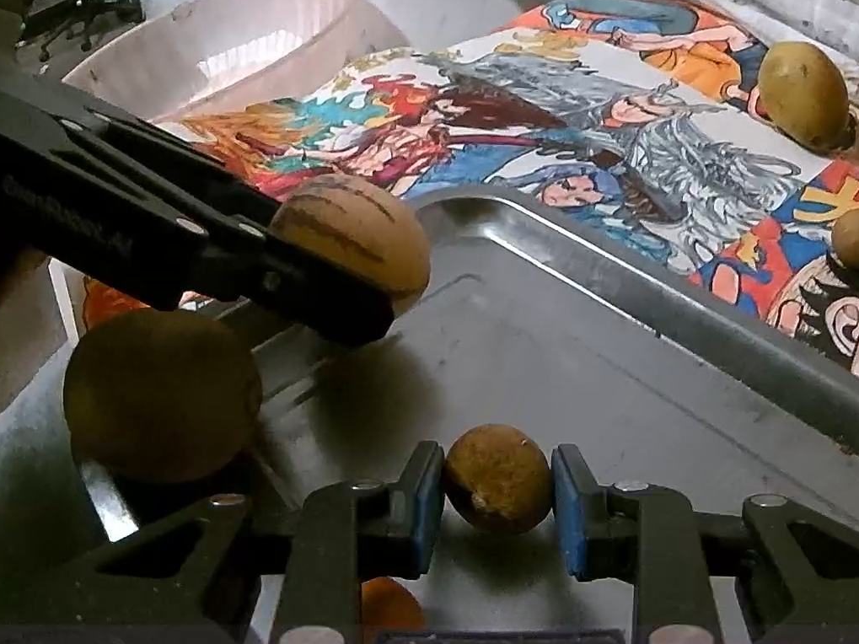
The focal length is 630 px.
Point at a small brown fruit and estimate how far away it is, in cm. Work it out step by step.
Position in the image: (496, 476)
Edges: (498, 424), (498, 534)
Apparent span = 534 - 424 = 110 px
Actual span ≈ 2.5 cm
Depth = focal length · actual span / apparent span = 630 · 2.5 / 110 = 14.3 cm
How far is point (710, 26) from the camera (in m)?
0.42
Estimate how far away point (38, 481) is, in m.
0.23
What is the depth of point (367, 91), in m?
0.35
